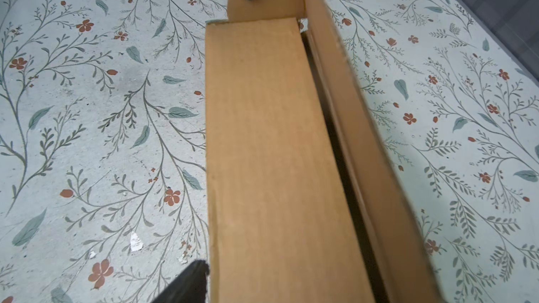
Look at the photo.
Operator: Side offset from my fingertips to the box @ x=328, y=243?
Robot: right by 1.0 cm
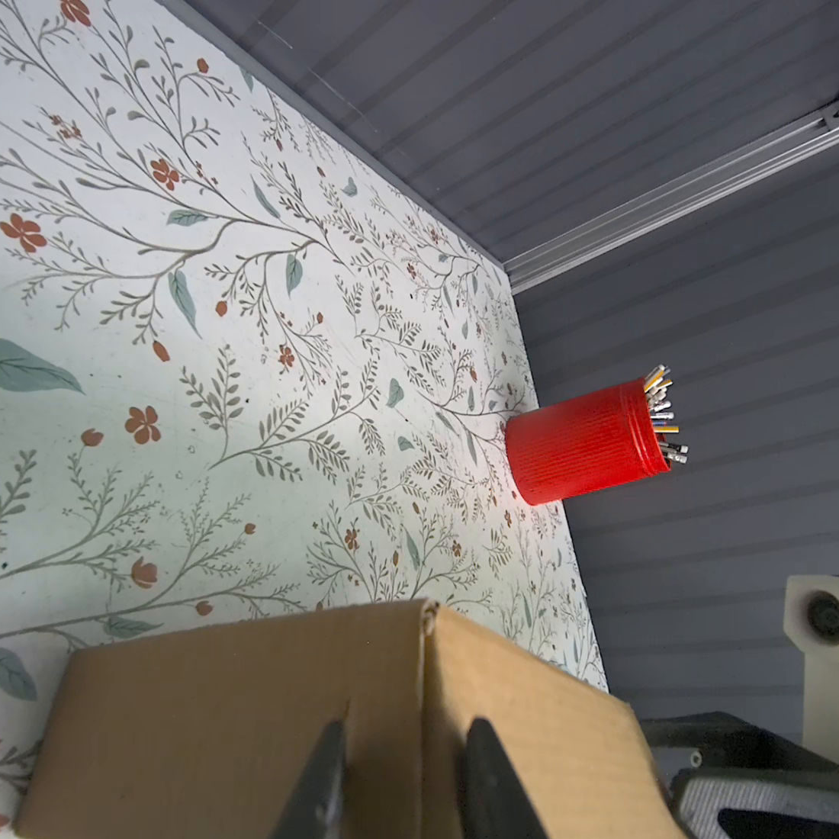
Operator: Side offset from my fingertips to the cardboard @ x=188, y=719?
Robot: left by 5.4 cm
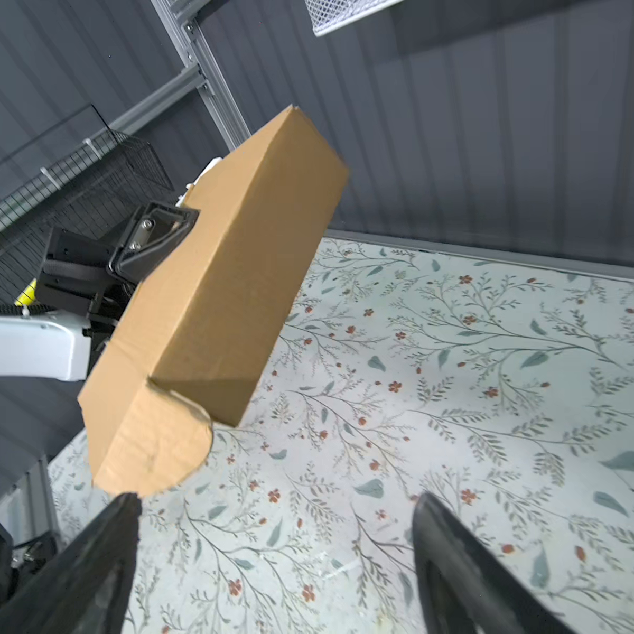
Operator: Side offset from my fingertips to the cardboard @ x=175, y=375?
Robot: left by 4.3 cm
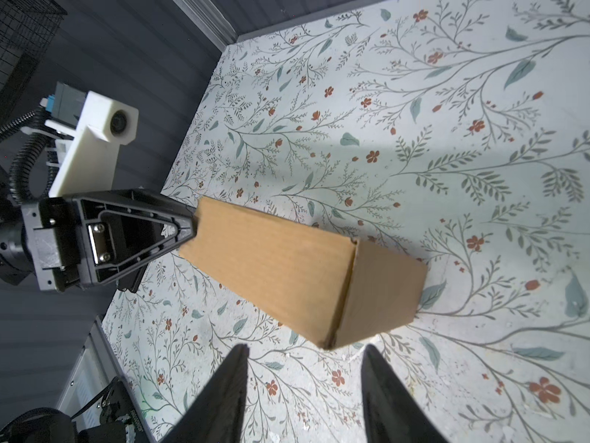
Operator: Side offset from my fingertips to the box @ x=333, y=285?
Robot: right by 1.5 cm
